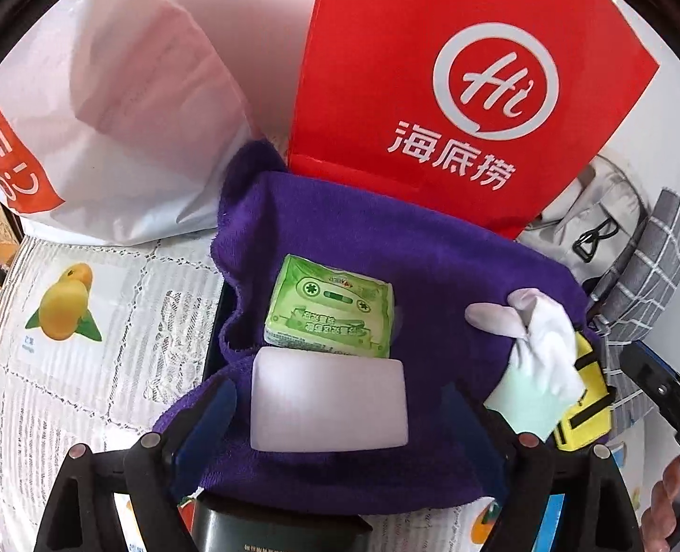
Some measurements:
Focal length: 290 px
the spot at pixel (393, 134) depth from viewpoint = 175 mm
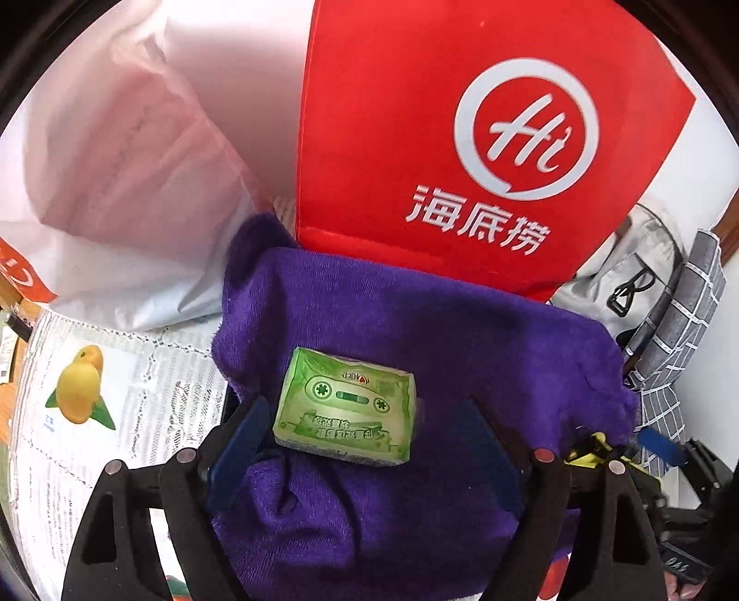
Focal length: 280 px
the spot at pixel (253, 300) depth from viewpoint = 160 mm
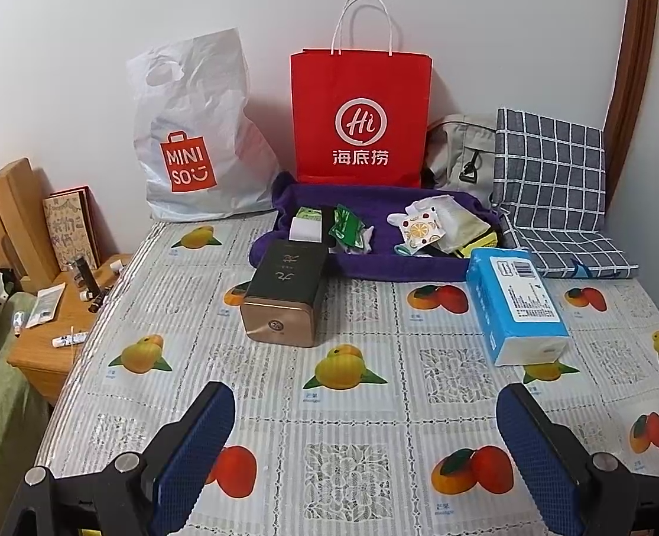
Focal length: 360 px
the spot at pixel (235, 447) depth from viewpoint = 317 mm
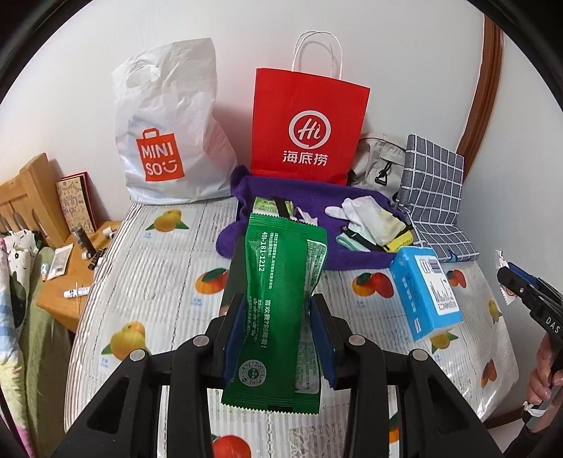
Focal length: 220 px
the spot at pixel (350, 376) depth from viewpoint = 66 mm
